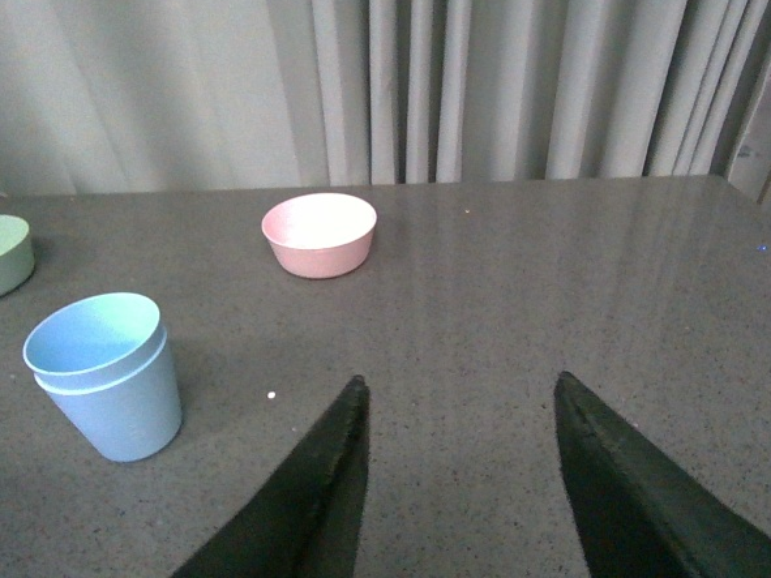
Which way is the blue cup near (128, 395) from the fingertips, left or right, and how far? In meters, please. left by 0.186
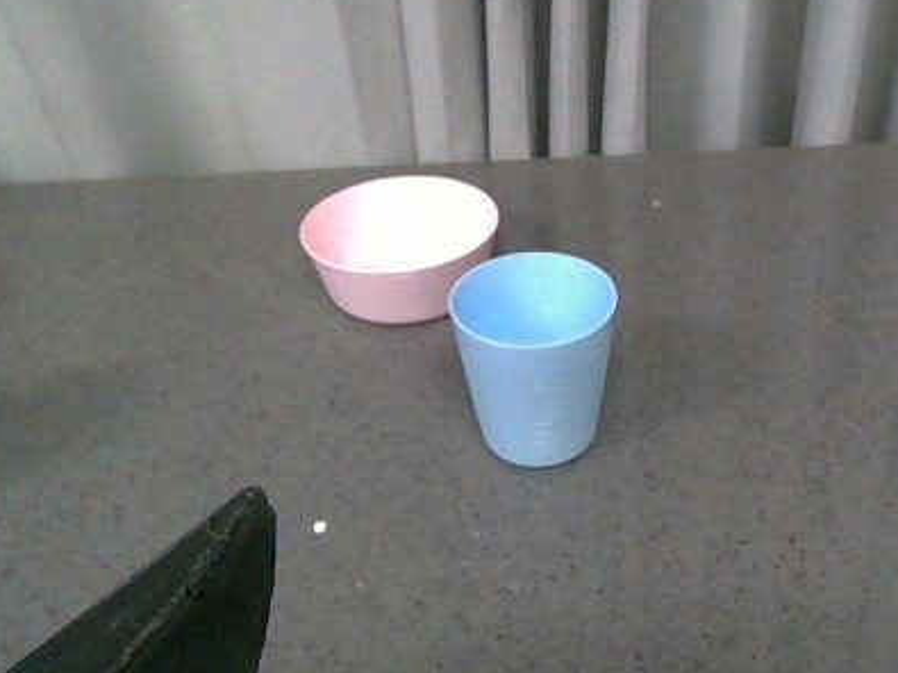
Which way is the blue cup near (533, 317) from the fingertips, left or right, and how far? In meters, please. left by 0.028
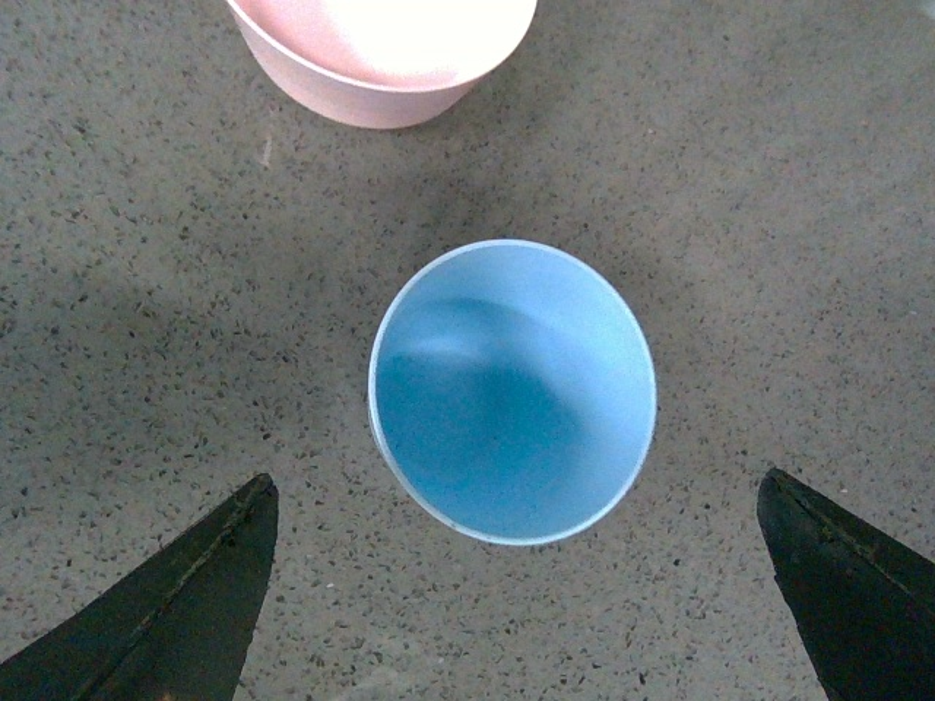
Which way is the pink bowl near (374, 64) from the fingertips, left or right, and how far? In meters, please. left by 0.046
